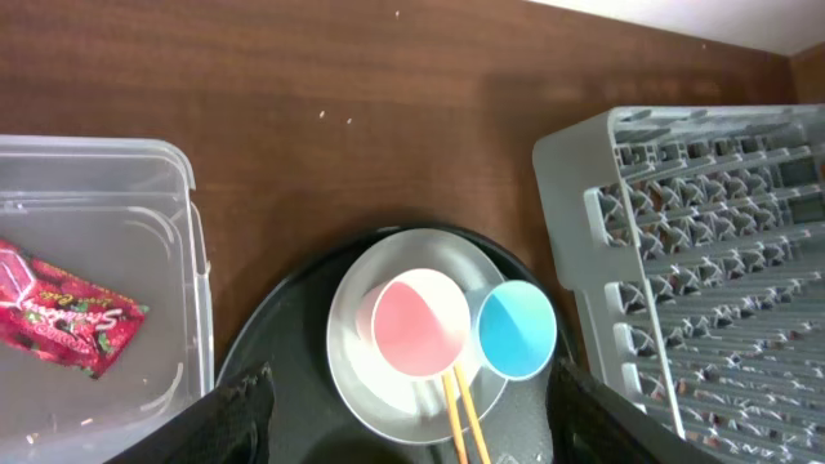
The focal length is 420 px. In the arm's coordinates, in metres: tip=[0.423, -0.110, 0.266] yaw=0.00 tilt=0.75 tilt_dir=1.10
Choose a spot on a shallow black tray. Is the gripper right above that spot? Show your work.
Shallow black tray: pixel (319, 433)
Spot straight below the gripper: (281, 331)
Error right in the image: about 0.036 m
Error up in the image: about -0.083 m
Image right, in the arm's axes = (cos(yaw), sin(yaw)) = (cos(0.00), sin(0.00)) = (1.000, 0.000)
Image up, in the arm's axes = (-sin(yaw), cos(yaw)) = (0.000, 1.000)
Move = error right * image right + error up * image up = 0.036 * (1.000, 0.000) + (-0.083) * (0.000, 1.000) = (0.036, -0.083) m
New position = tip + move = (0.423, -0.110) + (0.036, -0.083) = (0.459, -0.193) m
Length of the move = sqrt(0.036^2 + (-0.083)^2) = 0.090 m
Lined up (within 0.02 m)? 0.090 >= 0.02, so no
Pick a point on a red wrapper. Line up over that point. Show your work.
Red wrapper: pixel (72, 322)
Spot straight below the gripper: (281, 331)
Error right in the image: about -0.136 m
Error up in the image: about 0.007 m
Image right, in the arm's axes = (cos(yaw), sin(yaw)) = (cos(0.00), sin(0.00)) = (1.000, 0.000)
Image up, in the arm's axes = (-sin(yaw), cos(yaw)) = (0.000, 1.000)
Move = error right * image right + error up * image up = -0.136 * (1.000, 0.000) + 0.007 * (0.000, 1.000) = (-0.136, 0.007) m
New position = tip + move = (0.423, -0.110) + (-0.136, 0.007) = (0.287, -0.103) m
Length of the move = sqrt((-0.136)^2 + 0.007^2) = 0.136 m
Lined up before the move (within 0.02 m)? 0.136 >= 0.02, so no
